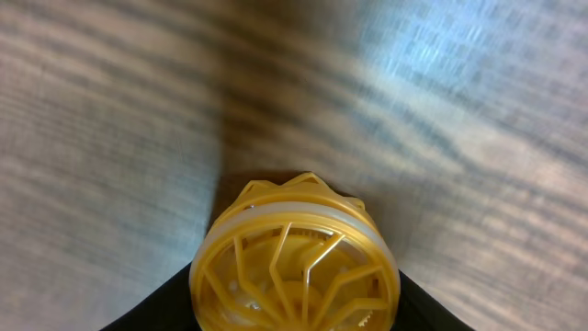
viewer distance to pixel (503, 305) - 10 centimetres.
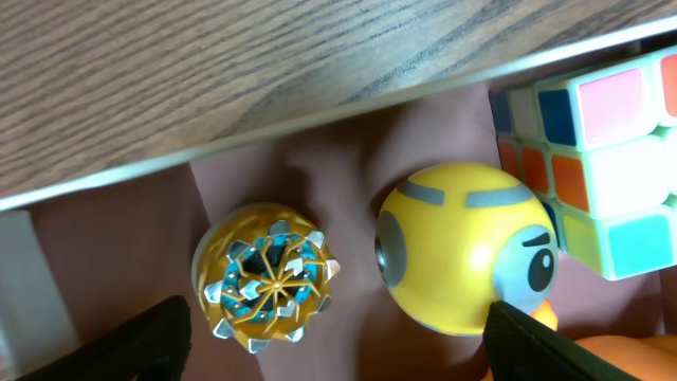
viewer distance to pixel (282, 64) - 14 centimetres.
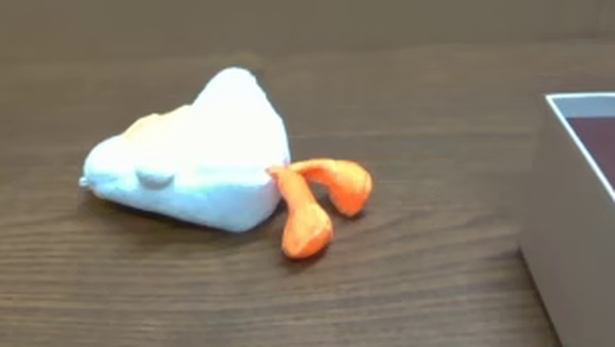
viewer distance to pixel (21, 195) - 42 centimetres.
